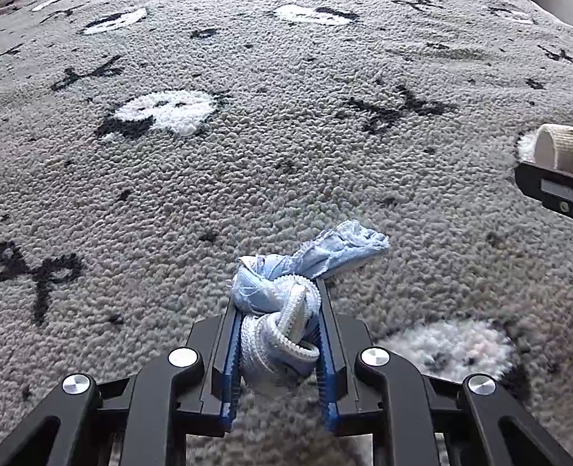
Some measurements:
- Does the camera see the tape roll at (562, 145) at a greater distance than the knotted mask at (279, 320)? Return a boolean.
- true
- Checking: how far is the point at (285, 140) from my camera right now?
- 223 mm
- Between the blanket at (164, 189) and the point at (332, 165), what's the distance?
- 101 mm
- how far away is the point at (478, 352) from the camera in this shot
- 142 mm
